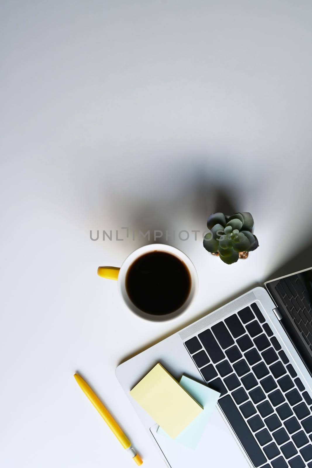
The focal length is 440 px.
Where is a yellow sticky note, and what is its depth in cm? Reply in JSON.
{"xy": [165, 401], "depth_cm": 53.6}
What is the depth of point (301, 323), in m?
0.51
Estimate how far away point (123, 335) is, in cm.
55.5
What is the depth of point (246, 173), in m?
0.55
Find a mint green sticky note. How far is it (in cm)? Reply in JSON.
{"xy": [202, 418], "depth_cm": 53.3}
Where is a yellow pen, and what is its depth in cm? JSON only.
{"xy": [108, 419], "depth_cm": 54.5}
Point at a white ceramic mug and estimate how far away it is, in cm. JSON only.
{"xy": [128, 263], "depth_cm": 49.0}
